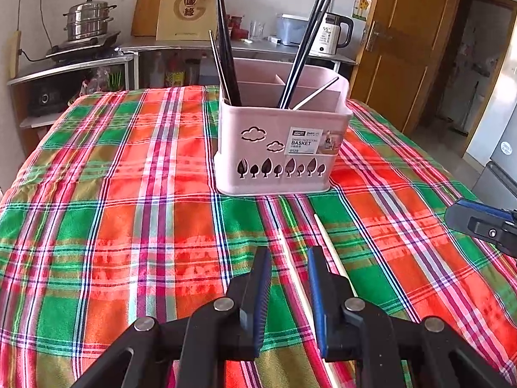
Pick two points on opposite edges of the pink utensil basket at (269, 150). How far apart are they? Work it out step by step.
Physical span ≈ 14.2 cm
Edge pixels: (218, 125), (344, 137)
Apparent span = sqrt((344 - 218)^2 + (137 - 125)^2) = 127 px
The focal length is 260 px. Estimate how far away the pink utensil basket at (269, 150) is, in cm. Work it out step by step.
Distance from the camera = focal length * physical span / apparent span = 260 * 14.2 / 127 = 29.1 cm
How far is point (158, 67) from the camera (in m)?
1.20
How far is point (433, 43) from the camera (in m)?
1.43
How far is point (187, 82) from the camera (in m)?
1.35
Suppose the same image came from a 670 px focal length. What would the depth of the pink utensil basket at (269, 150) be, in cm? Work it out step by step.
Distance from the camera = focal length * physical span / apparent span = 670 * 14.2 / 127 = 74.9 cm
